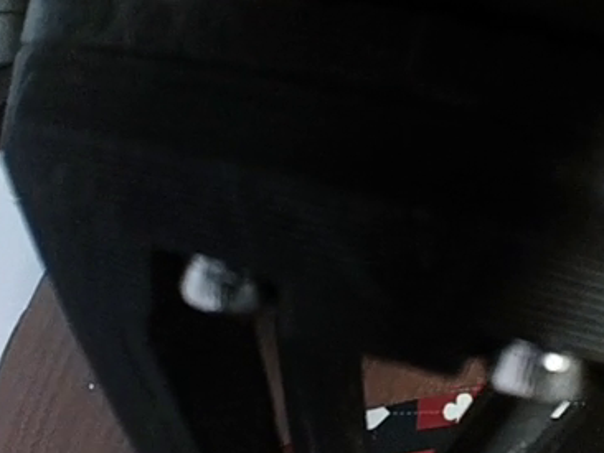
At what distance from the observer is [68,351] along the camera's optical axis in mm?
390

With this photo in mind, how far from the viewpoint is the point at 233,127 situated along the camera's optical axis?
33 millimetres

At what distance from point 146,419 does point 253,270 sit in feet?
0.060

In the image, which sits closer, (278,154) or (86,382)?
(278,154)

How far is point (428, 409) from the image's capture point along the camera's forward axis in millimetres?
240

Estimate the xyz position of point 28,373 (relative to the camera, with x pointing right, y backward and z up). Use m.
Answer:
(-0.224, -0.404, -0.113)

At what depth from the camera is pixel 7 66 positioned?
0.238 feet

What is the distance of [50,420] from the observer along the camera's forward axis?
0.365 meters

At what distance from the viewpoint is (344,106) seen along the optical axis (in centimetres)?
3.2

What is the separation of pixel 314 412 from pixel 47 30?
0.070 m

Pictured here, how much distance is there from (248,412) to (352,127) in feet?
0.093

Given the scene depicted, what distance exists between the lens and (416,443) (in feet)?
0.767

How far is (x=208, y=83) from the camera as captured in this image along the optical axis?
33mm

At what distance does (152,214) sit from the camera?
0.036m

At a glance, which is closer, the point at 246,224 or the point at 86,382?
the point at 246,224

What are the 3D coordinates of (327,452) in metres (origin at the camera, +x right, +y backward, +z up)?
(0.004, -0.087, -0.037)

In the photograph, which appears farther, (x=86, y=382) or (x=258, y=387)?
(x=86, y=382)

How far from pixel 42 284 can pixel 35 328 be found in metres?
0.043

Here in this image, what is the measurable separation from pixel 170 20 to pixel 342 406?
0.225 ft

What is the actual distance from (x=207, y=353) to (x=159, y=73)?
0.023m

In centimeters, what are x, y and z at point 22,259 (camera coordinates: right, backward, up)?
(-24.9, -45.2, -2.6)
